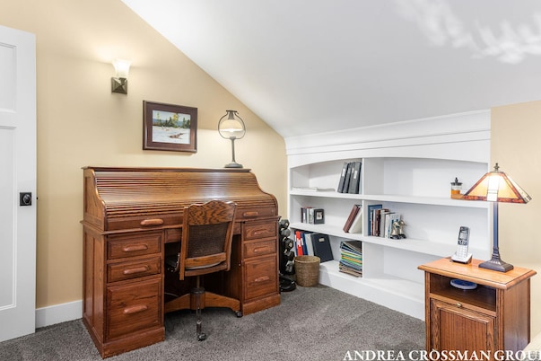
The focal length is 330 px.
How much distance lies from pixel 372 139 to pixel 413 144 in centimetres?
38

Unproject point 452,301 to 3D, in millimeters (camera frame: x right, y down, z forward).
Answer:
(956, 633, 1768)

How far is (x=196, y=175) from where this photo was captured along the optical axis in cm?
269

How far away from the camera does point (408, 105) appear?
2544 millimetres

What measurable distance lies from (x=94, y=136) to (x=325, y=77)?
6.27ft

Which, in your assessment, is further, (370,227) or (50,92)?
(370,227)

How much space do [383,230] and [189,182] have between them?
5.69 feet

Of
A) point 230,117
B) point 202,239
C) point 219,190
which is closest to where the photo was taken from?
point 202,239

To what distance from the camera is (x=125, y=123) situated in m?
2.84

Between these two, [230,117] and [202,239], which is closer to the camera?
[202,239]

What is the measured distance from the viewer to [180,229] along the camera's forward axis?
2.36 m

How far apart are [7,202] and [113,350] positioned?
124cm

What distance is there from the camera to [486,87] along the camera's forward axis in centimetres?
211

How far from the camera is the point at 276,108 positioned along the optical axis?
3.37 m

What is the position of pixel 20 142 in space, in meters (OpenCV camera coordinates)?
(-1.74, -0.27, 2.32)

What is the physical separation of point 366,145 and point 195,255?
70.6 inches

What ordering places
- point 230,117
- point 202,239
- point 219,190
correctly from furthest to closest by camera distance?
point 230,117, point 219,190, point 202,239

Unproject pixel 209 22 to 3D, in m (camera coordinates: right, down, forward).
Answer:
(-0.49, -1.25, 2.65)

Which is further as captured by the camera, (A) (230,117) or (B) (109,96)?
(A) (230,117)

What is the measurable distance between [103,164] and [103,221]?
848 mm

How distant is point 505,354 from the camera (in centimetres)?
161

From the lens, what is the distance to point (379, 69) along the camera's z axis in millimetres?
2336

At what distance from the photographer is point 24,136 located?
7.66 feet
